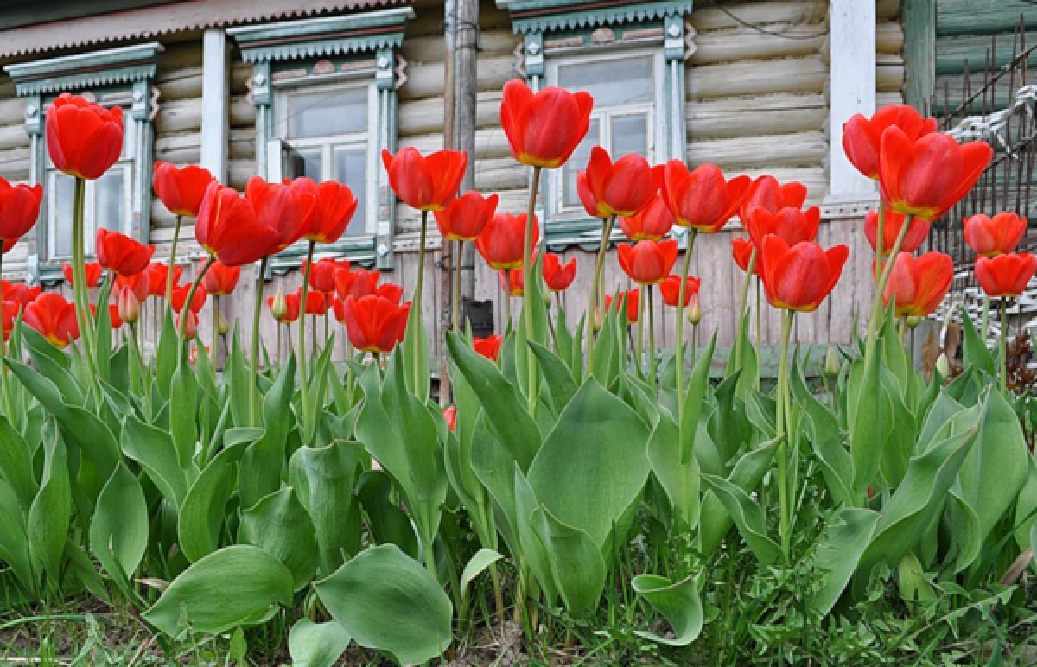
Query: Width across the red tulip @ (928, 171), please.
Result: 0.083 m
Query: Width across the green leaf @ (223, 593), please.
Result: 0.057 m
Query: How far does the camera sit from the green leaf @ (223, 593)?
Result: 0.992 m
